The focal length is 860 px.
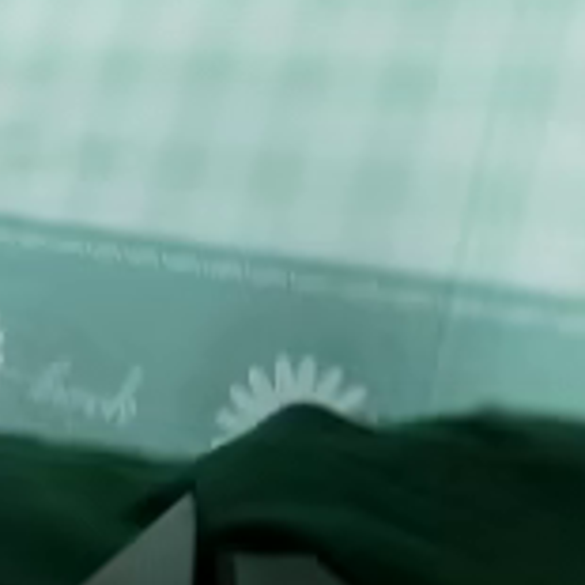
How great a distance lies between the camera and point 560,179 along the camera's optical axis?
583mm

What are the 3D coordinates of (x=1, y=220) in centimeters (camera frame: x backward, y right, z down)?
(-71.0, -24.3, -6.1)

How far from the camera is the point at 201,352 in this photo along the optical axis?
628 mm

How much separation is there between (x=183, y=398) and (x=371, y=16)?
12.16 inches

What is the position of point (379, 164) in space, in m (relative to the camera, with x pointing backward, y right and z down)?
(-0.621, 0.060, -0.089)

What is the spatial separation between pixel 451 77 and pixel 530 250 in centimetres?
13.7

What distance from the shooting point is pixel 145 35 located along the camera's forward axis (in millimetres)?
708

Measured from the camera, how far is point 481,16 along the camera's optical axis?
627mm

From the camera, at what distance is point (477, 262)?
0.584m

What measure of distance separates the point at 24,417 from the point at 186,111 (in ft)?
0.893

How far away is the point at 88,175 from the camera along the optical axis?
69.3 cm

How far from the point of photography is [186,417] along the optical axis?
24.41 inches

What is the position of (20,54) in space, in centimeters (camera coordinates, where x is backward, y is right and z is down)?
(-74.4, -23.5, -20.6)

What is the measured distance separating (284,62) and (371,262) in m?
0.172

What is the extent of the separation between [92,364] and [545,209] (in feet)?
1.118

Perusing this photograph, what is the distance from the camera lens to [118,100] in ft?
2.300

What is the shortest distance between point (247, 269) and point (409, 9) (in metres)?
0.218

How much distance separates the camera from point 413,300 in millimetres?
591
